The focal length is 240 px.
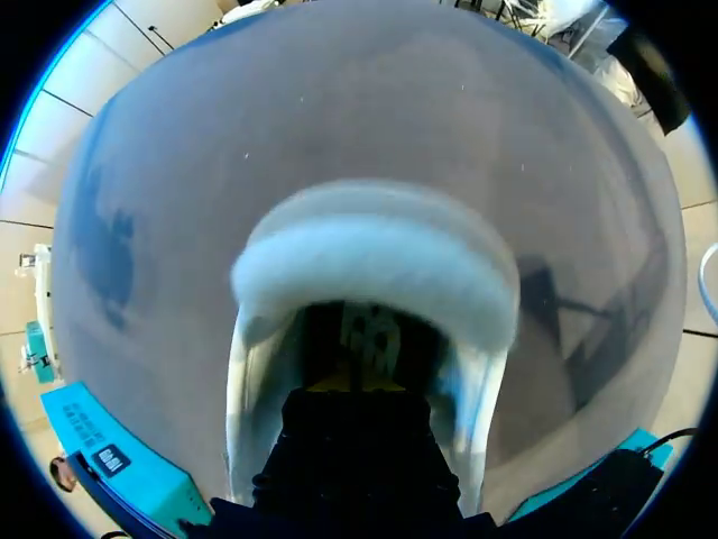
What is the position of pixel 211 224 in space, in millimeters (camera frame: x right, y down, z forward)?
(-108, -38, 149)

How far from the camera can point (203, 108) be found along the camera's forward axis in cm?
15.4

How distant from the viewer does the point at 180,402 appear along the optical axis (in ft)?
0.49

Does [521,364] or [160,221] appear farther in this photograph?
[160,221]

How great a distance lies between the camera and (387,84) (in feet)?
0.47

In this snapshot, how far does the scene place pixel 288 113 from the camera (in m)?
0.15

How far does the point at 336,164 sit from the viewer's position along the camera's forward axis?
0.471 feet

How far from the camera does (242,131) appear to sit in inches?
5.88

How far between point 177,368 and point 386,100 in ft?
0.91

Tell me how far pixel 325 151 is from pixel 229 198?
77mm

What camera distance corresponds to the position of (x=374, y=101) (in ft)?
0.47

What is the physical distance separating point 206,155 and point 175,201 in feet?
0.16

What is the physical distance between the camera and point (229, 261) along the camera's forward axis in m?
0.15

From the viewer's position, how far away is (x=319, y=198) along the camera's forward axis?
14.1 cm

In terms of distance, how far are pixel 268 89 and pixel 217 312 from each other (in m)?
0.19

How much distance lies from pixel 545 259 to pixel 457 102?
0.14m

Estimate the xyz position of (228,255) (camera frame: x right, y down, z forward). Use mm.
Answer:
(-89, -13, 147)

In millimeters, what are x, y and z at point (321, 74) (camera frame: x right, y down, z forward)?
(-30, -170, 146)

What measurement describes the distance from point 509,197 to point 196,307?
9.54 inches
